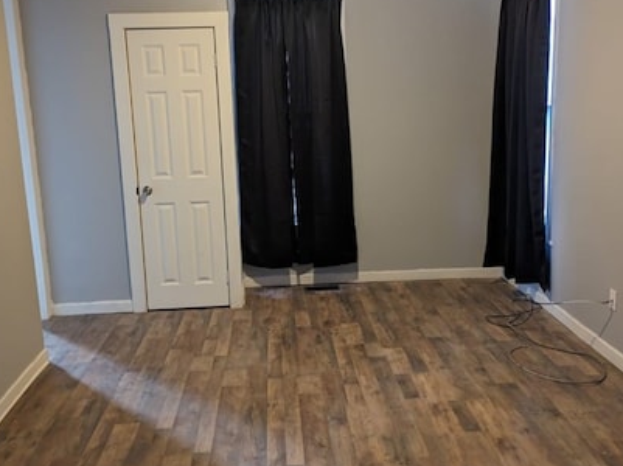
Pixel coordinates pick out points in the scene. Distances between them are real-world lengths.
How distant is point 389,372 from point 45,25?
10.4ft

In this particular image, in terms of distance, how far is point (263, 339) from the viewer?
401 centimetres

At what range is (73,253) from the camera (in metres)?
4.52

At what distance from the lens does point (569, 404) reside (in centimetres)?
304

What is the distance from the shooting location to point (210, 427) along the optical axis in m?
2.92

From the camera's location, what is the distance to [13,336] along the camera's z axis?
320cm

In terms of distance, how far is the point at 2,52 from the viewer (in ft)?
10.5

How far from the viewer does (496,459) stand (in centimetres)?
261

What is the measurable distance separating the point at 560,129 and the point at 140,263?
2.99 m

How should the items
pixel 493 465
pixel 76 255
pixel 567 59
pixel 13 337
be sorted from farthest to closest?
pixel 76 255 → pixel 567 59 → pixel 13 337 → pixel 493 465

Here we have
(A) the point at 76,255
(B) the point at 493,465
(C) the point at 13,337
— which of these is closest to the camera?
(B) the point at 493,465

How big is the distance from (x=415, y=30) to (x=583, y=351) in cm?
263

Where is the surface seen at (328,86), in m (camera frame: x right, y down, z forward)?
(0.13, -1.11, 4.75)

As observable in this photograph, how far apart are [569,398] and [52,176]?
3.57m

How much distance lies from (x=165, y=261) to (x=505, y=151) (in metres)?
2.68

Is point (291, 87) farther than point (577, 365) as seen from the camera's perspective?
Yes

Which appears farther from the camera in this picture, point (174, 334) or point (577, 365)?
point (174, 334)

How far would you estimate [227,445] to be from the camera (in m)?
2.77

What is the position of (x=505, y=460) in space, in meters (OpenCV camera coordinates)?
(0.80, 0.93, 2.60)

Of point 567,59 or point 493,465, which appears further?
point 567,59

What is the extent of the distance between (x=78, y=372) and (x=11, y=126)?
55.4 inches

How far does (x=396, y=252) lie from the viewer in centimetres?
513

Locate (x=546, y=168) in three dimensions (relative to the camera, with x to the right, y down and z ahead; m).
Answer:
(1.56, -0.43, 4.21)
